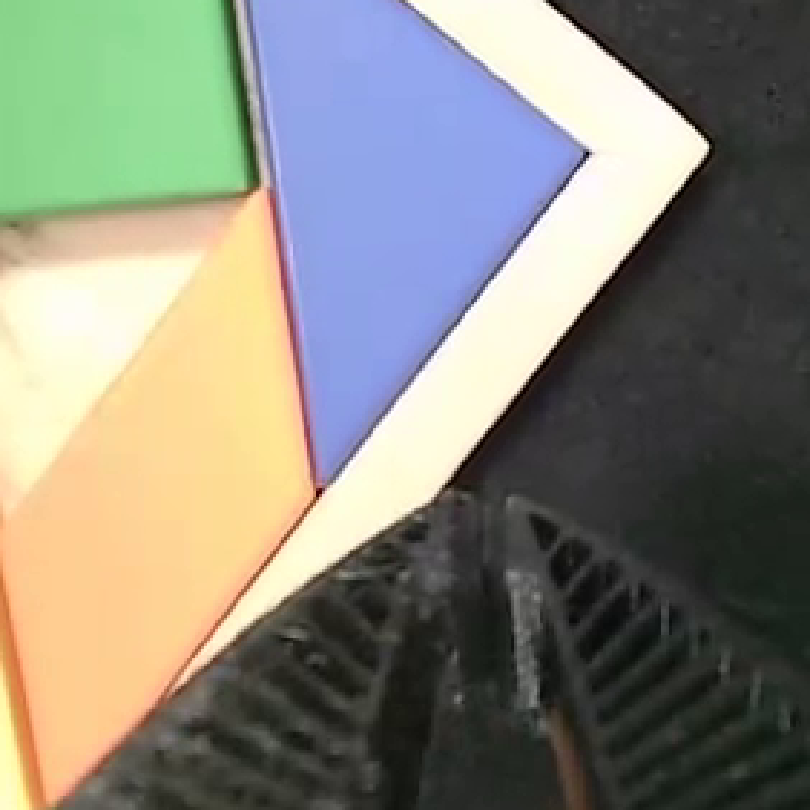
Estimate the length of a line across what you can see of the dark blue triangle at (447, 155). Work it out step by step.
Physical size: about 3.4 cm
Edges: (273, 183), (571, 137)
Size in pixels = sqrt((571 - 273)^2 + (183 - 137)^2) = 302 px
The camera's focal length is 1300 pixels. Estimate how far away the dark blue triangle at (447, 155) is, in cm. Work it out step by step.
Depth = focal length * physical size / size in pixels = 1300 * 3.4 / 302 = 14.6 cm
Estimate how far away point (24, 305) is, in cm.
14.9
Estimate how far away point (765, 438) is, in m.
0.157
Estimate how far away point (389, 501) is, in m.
0.151
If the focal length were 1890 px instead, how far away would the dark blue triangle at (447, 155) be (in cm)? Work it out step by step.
Depth = focal length * physical size / size in pixels = 1890 * 3.4 / 302 = 21.3 cm
